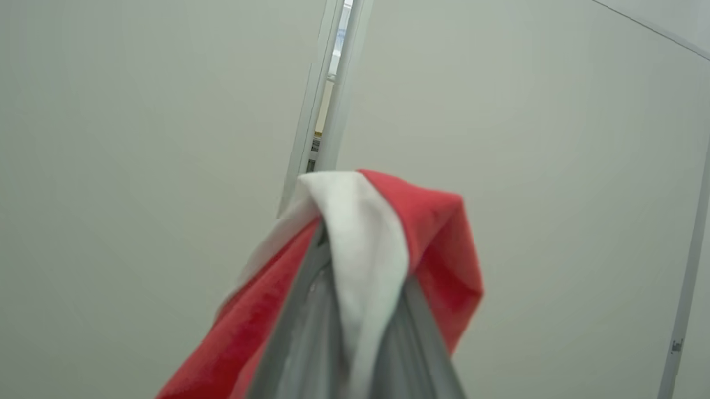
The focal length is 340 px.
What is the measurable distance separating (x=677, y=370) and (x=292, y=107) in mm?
1166

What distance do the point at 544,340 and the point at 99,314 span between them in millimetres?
839

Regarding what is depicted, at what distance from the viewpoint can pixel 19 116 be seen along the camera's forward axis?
1.501 ft

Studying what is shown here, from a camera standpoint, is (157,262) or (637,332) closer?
(157,262)

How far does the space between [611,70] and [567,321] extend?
1.849ft

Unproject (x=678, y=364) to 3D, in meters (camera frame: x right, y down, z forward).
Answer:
(0.845, 0.434, 0.868)

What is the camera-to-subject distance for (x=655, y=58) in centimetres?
74.1

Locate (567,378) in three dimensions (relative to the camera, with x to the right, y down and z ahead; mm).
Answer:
(484, 408, 781)

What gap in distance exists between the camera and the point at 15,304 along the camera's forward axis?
0.48 m

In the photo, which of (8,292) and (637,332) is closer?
(8,292)

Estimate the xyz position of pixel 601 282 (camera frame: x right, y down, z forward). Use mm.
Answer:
(563, 191, 774)

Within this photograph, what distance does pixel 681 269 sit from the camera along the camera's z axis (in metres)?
0.84

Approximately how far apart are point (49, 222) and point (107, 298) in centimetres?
13.6

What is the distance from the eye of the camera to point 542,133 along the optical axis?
27.03 inches

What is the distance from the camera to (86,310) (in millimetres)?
510

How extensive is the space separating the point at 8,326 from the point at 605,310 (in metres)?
1.12

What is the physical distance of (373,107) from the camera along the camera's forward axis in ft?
1.94

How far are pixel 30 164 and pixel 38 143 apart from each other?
0.03 meters

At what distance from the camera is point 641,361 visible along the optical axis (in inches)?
33.11

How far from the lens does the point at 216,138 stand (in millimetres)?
536

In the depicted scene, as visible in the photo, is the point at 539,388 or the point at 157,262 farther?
the point at 539,388
